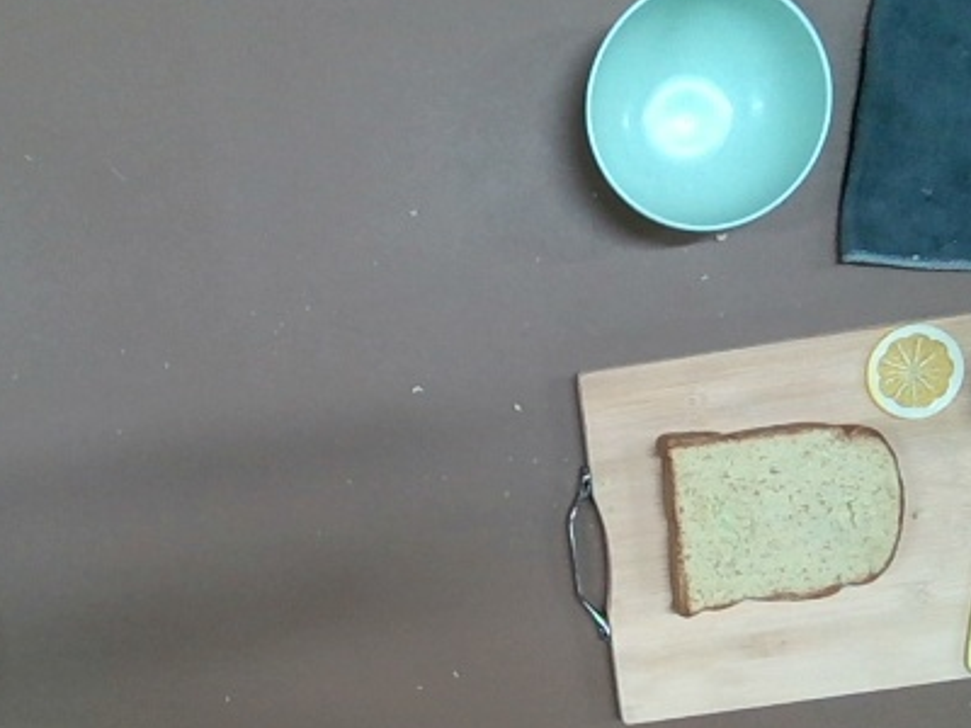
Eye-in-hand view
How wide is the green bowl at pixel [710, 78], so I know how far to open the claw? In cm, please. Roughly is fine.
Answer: 13 centimeters
